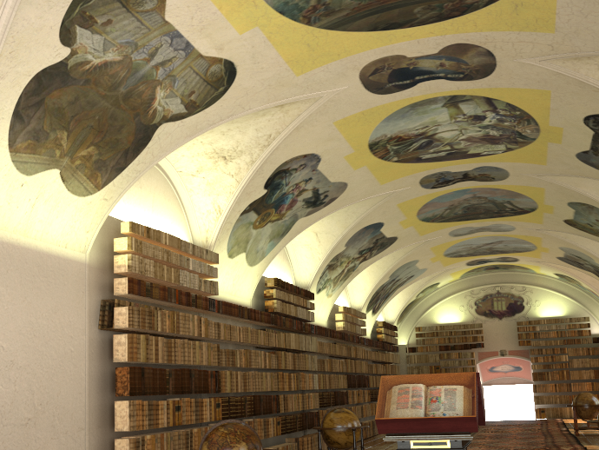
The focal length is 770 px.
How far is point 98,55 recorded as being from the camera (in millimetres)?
10415

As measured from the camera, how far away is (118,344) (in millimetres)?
12719

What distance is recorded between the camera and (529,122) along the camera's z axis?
660 inches

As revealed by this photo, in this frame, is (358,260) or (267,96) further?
(358,260)

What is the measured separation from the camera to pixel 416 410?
965 centimetres

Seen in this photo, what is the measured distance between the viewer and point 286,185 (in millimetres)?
17819

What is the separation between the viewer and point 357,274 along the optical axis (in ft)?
92.1

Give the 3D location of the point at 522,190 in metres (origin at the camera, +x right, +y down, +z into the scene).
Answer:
(6.52, -0.99, 22.86)

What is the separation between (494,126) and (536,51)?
4238 millimetres

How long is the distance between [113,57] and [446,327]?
31.4 m

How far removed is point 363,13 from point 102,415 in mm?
7761

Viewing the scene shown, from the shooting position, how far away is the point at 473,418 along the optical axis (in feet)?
30.7

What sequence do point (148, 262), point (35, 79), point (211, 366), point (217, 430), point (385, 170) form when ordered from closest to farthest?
point (35, 79), point (217, 430), point (148, 262), point (211, 366), point (385, 170)

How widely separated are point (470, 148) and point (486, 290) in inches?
875

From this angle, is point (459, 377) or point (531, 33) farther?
point (531, 33)

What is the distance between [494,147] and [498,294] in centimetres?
2233

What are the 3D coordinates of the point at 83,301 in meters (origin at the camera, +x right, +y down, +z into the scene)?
(-3.52, 1.25, 12.40)

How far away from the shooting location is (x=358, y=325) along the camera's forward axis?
30509mm

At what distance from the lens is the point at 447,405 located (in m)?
9.60

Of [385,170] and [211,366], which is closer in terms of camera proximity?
[211,366]

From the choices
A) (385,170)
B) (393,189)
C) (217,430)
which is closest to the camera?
(217,430)

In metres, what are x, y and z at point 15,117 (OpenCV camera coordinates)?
(-3.73, -1.40, 10.08)

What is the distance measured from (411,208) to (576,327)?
58.1ft
